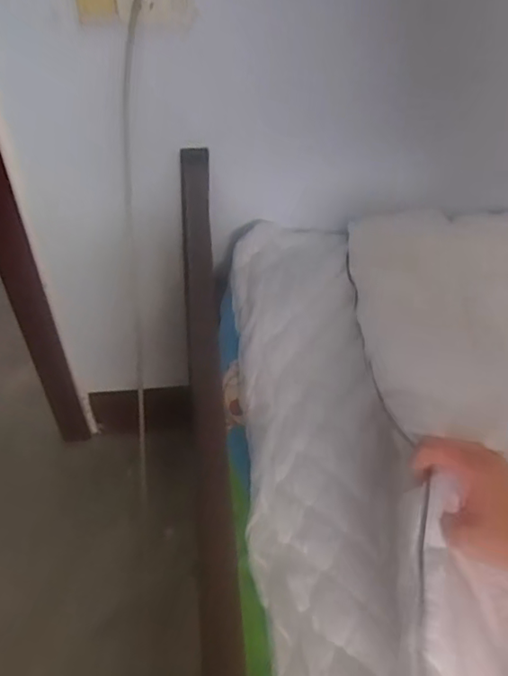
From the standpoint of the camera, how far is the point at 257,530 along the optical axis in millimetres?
653

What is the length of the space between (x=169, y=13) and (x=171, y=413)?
0.814 m

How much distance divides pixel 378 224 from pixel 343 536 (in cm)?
49.8

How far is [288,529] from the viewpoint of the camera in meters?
0.660

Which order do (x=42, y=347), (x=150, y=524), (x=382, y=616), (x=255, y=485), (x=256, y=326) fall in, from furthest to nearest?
(x=150, y=524) > (x=42, y=347) > (x=256, y=326) > (x=255, y=485) > (x=382, y=616)

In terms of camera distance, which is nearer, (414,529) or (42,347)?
(414,529)

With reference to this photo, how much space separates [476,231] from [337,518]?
0.560 metres

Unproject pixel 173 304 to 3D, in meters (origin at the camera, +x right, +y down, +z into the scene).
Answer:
(-0.163, -0.069, 1.227)

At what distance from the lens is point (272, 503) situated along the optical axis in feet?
2.219

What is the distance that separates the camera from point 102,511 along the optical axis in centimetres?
135.1

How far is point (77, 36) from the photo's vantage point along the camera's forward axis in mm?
740

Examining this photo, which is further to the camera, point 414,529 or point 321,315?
point 321,315

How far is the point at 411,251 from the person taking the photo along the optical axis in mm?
932

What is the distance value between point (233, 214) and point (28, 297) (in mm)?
391

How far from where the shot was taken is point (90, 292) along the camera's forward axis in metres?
1.074

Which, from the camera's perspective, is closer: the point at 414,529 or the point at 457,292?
the point at 414,529

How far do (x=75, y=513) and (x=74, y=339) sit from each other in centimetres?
44.9

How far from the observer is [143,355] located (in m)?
1.314

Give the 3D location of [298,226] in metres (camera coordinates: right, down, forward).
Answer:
(0.084, -0.209, 1.125)

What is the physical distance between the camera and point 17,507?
1.334 metres

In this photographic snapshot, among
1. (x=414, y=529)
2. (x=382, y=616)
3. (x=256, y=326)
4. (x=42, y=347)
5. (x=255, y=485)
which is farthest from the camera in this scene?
(x=42, y=347)

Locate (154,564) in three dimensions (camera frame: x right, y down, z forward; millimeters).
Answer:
(-210, 477, 1268)

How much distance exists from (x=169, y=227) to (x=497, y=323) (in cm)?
56.2
